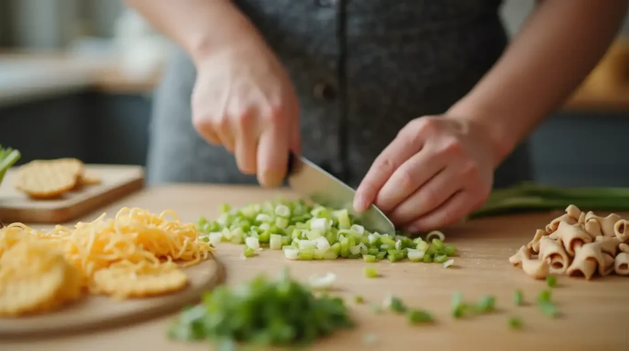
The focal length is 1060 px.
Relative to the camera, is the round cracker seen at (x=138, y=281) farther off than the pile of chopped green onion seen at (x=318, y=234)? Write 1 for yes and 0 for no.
0
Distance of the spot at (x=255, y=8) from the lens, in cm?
100.6 centimeters
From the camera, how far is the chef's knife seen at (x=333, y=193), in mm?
863 millimeters
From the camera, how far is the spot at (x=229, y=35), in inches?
35.1 inches
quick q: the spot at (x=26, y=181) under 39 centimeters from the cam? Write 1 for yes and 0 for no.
0
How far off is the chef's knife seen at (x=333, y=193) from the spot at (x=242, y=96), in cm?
10.8 centimeters
